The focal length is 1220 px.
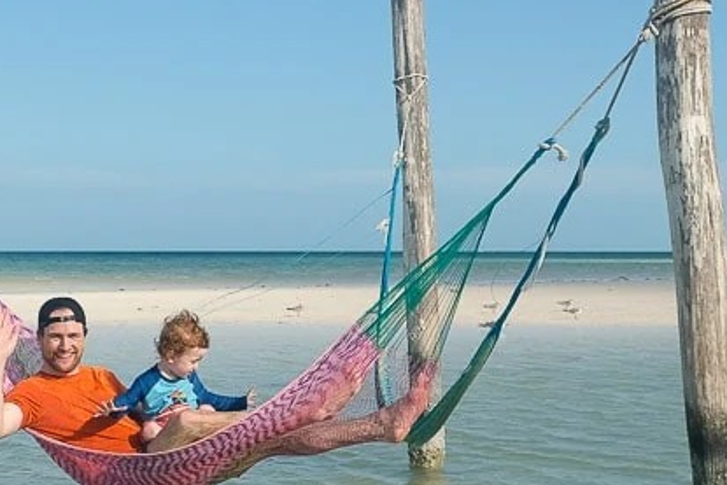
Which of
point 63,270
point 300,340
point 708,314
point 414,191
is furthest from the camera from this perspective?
point 63,270

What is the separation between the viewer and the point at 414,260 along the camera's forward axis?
808 cm

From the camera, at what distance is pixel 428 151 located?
8.13 metres

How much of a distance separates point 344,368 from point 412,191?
2965mm

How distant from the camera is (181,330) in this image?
547 centimetres

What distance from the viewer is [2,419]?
5.13m

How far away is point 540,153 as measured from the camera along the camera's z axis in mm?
5412

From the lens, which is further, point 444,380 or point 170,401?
point 444,380

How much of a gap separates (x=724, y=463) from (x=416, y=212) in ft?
11.1

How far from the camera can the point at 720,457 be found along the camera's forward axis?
16.7ft

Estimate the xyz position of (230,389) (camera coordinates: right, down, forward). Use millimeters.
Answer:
(-1318, 1446, 12015)

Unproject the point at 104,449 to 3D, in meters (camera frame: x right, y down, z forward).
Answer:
(-1.16, 0.93, 5.43)

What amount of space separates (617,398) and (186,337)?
22.5 ft

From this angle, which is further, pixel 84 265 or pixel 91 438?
pixel 84 265

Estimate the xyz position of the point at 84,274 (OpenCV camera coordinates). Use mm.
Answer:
(-10267, 1175, 44392)

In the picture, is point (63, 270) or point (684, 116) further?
point (63, 270)

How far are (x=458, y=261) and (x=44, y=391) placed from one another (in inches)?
78.0

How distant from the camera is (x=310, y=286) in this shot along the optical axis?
34.7m

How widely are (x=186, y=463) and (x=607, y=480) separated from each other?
363 centimetres

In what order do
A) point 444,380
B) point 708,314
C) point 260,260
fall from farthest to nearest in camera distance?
1. point 260,260
2. point 444,380
3. point 708,314

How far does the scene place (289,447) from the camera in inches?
211

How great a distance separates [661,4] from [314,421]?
88.8 inches

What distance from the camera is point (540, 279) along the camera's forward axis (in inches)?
1536
